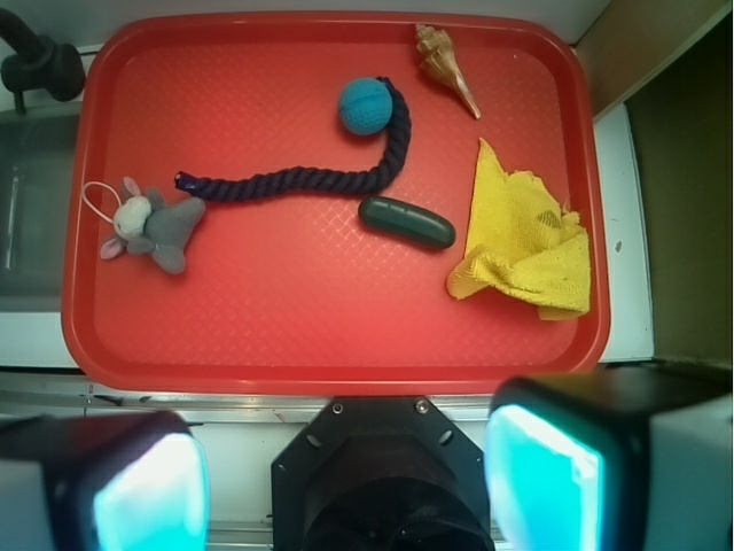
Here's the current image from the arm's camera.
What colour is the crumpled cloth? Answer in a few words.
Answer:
Bright yellow
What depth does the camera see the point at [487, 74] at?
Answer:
12.8 in
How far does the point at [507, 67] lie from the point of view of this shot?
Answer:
12.8 in
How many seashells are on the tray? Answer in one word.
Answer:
One
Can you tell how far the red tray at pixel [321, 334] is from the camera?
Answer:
11.9 in
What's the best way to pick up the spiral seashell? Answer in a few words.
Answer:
Gently, so it doesn't chip
